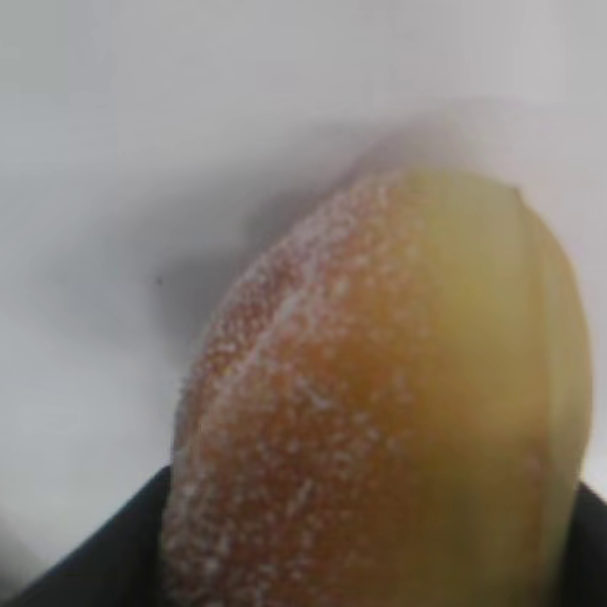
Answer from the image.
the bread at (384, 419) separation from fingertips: 4.3 cm
